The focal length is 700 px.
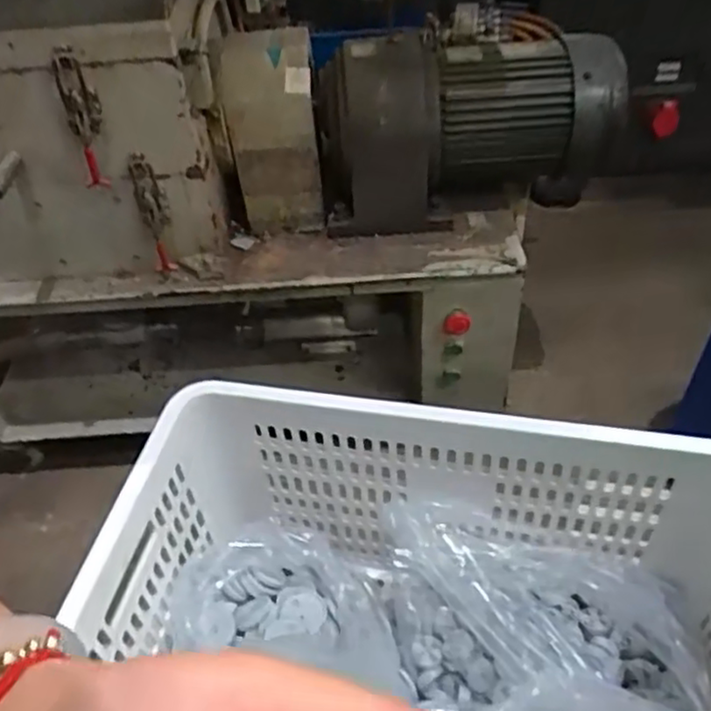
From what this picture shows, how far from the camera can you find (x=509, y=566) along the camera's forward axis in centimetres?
73.2

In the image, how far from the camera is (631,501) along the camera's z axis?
2.221ft

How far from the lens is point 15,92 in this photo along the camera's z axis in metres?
0.915

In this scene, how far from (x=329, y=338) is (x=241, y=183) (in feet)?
1.347

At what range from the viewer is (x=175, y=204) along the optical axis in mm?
1019

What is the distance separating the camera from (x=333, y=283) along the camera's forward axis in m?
1.061

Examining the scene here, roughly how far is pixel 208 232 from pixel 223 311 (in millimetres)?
351

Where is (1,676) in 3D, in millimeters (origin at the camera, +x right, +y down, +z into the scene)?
(-93, 85, 185)

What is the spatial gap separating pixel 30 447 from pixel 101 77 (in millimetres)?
767

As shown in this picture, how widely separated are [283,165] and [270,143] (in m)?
0.045

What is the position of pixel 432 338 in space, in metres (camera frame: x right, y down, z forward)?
(0.128, -0.028, 1.170)

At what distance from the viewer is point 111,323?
4.347ft

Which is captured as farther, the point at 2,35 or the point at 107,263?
the point at 107,263

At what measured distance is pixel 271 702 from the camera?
167 mm

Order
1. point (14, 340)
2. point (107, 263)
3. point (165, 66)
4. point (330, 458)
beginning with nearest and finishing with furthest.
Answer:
1. point (330, 458)
2. point (165, 66)
3. point (107, 263)
4. point (14, 340)

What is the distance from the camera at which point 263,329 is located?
1.412m

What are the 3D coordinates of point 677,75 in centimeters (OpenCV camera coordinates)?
(89.7, -78.0, 195.7)

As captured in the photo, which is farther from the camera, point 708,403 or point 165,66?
point 708,403

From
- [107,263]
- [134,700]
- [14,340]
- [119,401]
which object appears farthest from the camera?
[14,340]

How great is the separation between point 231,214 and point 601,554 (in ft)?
2.500

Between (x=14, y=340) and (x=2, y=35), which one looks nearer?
(x=2, y=35)

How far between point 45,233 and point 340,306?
53.6 cm

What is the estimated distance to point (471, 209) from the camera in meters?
1.199
